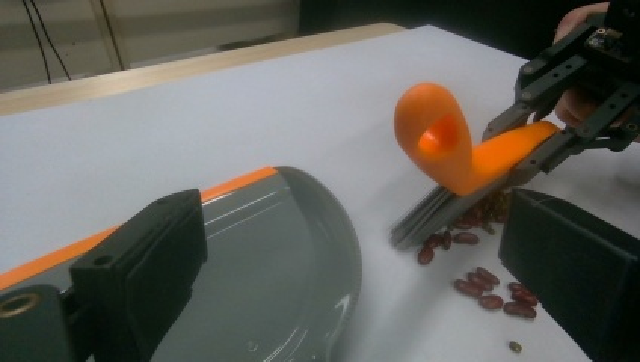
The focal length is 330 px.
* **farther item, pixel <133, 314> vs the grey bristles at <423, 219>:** The grey bristles at <423, 219>.
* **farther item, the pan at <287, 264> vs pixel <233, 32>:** Pixel <233, 32>.
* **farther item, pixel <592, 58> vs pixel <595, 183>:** Pixel <595, 183>.
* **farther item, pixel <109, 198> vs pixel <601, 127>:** Pixel <109, 198>.
